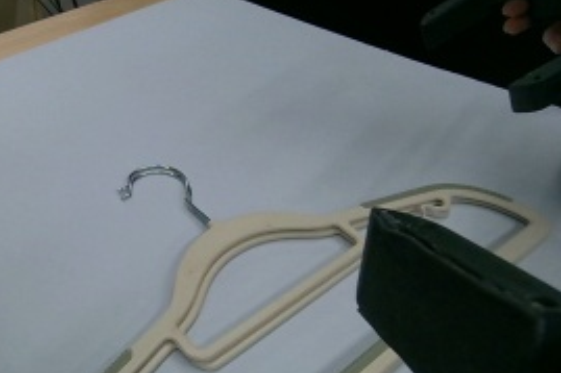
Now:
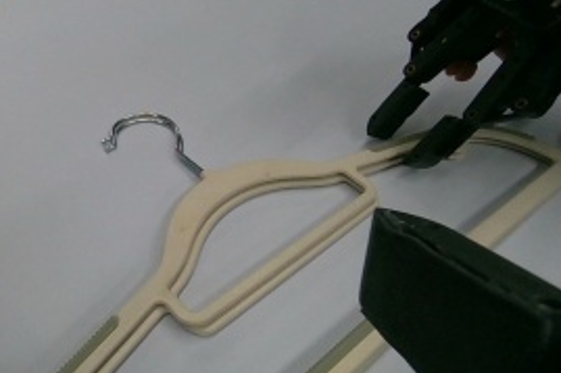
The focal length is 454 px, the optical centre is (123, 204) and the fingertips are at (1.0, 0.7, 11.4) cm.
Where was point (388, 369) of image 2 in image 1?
out of view
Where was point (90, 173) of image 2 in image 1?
[105, 220]
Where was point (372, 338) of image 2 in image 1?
out of view
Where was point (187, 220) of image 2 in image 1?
[195, 264]
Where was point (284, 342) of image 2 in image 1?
out of view
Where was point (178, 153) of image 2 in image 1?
[187, 203]
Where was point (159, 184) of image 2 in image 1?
[169, 232]
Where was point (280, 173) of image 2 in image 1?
[280, 224]
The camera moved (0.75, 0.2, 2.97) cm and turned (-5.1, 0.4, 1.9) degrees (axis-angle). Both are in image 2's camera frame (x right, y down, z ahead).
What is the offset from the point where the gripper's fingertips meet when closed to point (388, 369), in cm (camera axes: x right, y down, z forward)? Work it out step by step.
Match in image 1: out of view, so can't triangulate
Depth ≈ 20.9 cm
Right of the camera = (x - centre x) × depth / focal length = (388 - 123) × 20.9 / 454 = 12.2 cm
Down from the camera = (y - centre y) × depth / focal length = (369 - 204) × 20.9 / 454 = 7.6 cm
From the fingertips = (right, down, depth) - fingertips = (12.2, 7.6, 20.9) - (1.0, 0.7, 11.4) = (11.2, 6.9, 9.5) cm
Between the fingers? no
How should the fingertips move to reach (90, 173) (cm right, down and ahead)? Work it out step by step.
Match in image 1: (105, 220)
Lens distortion: small, but the shift is too small to rely on once the turn is undone
Depth ≈ 29.1 cm
Right of the camera = (x - centre x) × depth / focal length = (90 - 123) × 29.1 / 454 = -2.1 cm
Down from the camera = (y - centre y) × depth / focal length = (173 - 204) × 29.1 / 454 = -2.0 cm
From the fingertips = (right, down, depth) - fingertips = (-2.1, -2.0, 29.1) - (1.0, 0.7, 11.4) = (-3.1, -2.7, 17.7) cm
Between the fingers? no
